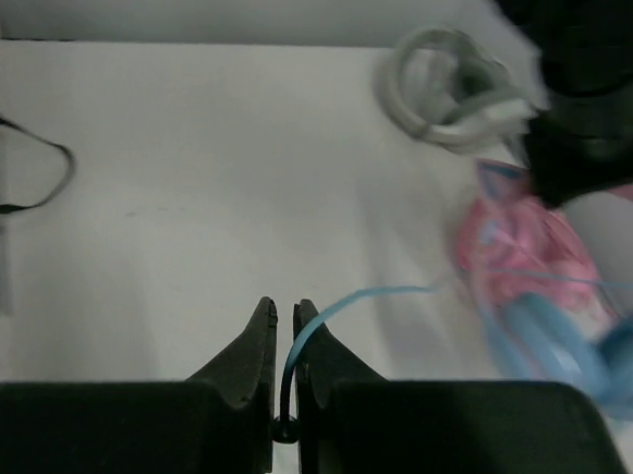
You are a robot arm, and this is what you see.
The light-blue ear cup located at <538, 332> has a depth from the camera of 319 mm.
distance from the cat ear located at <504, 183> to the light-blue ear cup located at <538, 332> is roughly 121 mm
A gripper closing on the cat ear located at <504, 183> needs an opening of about 42 mm.
